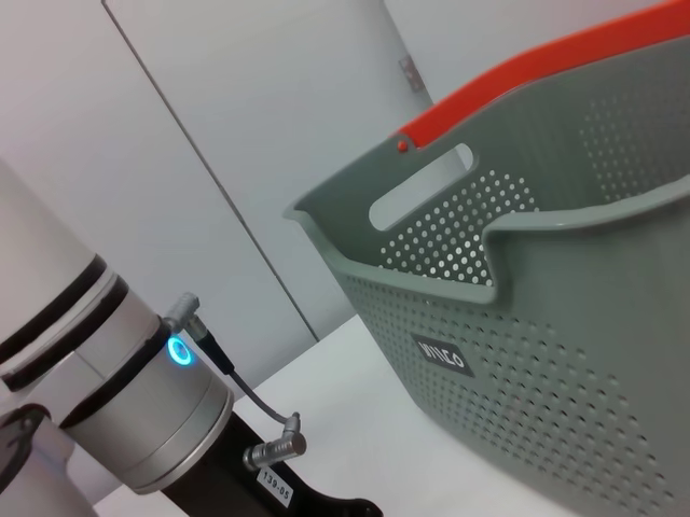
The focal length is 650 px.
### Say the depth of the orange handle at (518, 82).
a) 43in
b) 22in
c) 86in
b

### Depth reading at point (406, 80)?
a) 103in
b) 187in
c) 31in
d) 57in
c

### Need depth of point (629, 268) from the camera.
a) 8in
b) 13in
a

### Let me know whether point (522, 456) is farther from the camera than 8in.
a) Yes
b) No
a

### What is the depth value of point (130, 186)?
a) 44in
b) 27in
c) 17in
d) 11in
b

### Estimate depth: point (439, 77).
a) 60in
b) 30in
b

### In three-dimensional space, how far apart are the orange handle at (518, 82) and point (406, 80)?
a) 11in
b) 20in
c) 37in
a

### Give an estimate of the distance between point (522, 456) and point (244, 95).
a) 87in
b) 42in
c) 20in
c

